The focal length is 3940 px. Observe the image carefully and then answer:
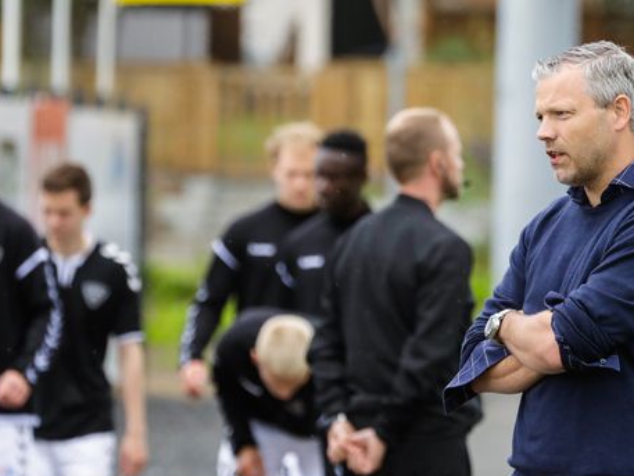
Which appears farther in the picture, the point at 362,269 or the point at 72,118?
the point at 72,118

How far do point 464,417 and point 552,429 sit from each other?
4.08 metres

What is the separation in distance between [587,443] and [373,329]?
4.19m

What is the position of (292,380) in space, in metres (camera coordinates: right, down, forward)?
(-0.09, 0.54, 14.78)

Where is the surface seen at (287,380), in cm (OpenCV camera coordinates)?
(-11, 54, 1477)

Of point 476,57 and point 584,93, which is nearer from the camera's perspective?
point 584,93

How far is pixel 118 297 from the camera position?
1633 centimetres

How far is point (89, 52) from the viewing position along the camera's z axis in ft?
211

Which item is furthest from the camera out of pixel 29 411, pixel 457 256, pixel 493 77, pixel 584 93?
pixel 493 77

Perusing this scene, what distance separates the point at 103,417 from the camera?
16389 mm

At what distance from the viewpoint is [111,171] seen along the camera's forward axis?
29.9 metres

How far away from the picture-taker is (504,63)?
20.6 m

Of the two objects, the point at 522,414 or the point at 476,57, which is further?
the point at 476,57

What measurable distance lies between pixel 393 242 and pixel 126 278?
3511 mm

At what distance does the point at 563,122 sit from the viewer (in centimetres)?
899

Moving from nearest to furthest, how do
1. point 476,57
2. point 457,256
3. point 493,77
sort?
point 457,256 < point 493,77 < point 476,57

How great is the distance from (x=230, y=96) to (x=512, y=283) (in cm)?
3992

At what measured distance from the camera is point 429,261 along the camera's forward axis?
1277 cm

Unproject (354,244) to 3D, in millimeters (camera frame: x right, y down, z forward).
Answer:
(126, 23, 13250)

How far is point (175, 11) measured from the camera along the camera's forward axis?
68.4 m

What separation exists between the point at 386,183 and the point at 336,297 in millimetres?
32895

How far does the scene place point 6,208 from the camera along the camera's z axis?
16.0 m

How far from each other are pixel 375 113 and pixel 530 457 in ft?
130
